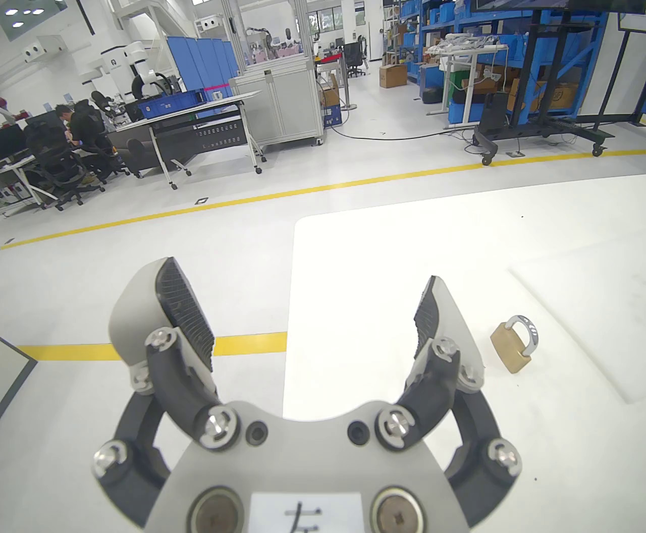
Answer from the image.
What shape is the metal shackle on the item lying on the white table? The shackle is a curved U shape.
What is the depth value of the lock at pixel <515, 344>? 24cm or so.
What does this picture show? A robot gripper is held over a white table with a brass padlock on it, in a bright workshop with desks, shelves and yellow floor lines.
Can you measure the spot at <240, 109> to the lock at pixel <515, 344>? roughly 307cm
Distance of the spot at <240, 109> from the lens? Its depth is about 253cm.
